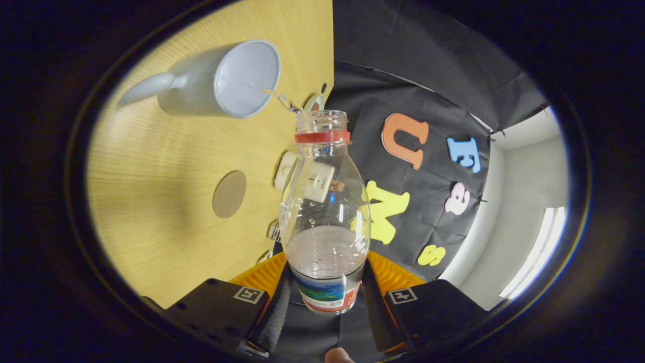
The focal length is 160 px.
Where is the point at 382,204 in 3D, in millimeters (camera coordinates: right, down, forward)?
(307, 109, 884)

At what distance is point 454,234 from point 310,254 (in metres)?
1.415

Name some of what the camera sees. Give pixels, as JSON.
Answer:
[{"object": "grey mug", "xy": [227, 80]}, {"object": "clear plastic bottle", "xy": [324, 212]}, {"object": "wooden table", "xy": [151, 202]}]

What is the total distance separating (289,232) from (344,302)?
0.299 feet

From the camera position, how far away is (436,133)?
2.892ft

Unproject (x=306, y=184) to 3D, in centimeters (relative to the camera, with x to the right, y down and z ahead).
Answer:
(-1.1, -0.2, 9.0)

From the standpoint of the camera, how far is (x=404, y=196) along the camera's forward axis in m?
0.894

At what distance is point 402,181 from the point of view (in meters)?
0.885

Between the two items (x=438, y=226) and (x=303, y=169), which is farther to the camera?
(x=438, y=226)

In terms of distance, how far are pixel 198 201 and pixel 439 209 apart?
1234 millimetres

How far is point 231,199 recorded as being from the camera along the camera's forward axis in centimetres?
35.3

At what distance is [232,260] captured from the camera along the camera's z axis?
0.413 metres

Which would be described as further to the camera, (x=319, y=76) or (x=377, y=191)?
(x=377, y=191)

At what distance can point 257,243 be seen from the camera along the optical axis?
583mm

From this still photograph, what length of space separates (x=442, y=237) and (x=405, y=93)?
1196 millimetres

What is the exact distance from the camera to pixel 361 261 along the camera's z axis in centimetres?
10.2

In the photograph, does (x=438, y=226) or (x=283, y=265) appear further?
(x=438, y=226)

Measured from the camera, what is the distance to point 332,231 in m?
0.091
